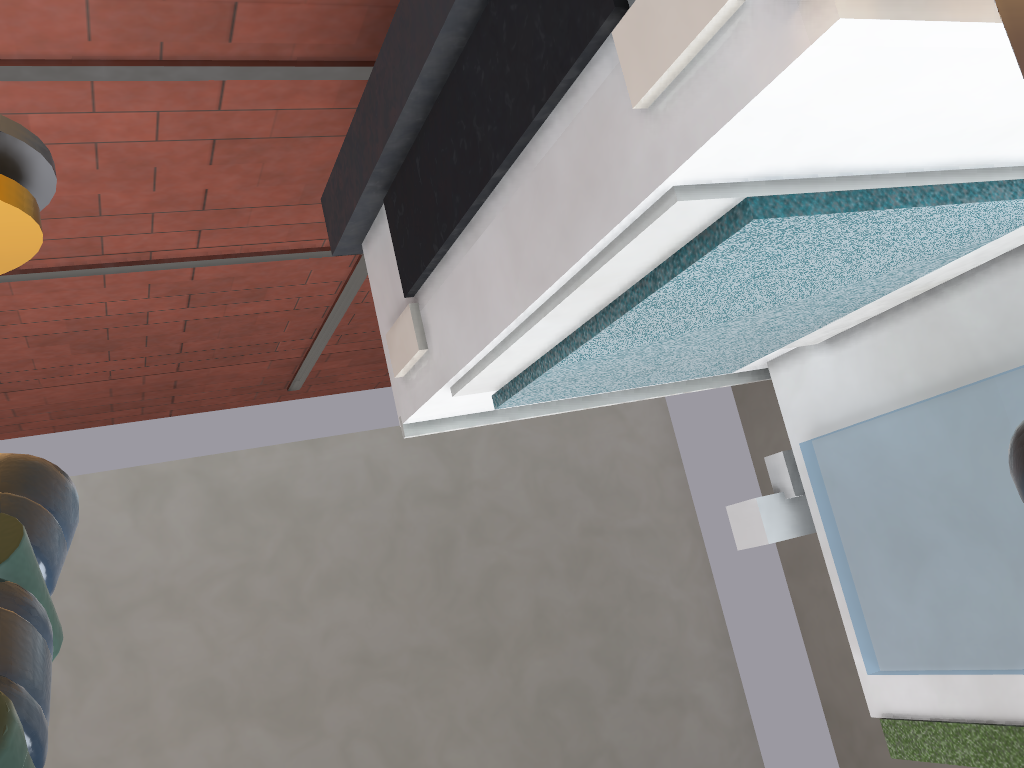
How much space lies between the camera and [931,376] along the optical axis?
2.013 metres

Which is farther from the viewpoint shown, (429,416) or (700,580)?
(700,580)

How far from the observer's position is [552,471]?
25.044 ft

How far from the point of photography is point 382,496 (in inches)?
278.95

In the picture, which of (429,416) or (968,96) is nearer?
(968,96)

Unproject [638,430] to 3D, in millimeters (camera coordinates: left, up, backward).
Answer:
(-1054, -388, -8019)

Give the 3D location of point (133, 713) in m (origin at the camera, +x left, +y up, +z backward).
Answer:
(2.408, -2.096, -6.120)

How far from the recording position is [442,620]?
699.2 centimetres

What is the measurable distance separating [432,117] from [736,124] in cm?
81.7

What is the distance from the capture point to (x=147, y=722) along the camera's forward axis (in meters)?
6.134

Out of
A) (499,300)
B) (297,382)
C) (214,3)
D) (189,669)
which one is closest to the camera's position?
(499,300)

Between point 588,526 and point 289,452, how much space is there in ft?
7.866

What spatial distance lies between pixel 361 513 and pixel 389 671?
1.128 metres

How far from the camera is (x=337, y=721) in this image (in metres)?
6.545

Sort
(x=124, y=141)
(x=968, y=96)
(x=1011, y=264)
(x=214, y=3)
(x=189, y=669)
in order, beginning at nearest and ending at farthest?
(x=968, y=96) < (x=1011, y=264) < (x=214, y=3) < (x=124, y=141) < (x=189, y=669)

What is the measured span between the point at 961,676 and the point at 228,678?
210.36 inches

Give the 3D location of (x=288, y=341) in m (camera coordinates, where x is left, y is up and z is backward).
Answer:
(1.066, 0.203, -4.588)

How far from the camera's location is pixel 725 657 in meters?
7.729

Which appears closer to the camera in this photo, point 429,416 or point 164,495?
point 429,416

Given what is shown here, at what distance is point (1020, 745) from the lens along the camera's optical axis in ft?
6.296

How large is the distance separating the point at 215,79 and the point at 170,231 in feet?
3.029

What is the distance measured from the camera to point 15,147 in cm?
41.3

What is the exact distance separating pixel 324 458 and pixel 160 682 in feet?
6.021
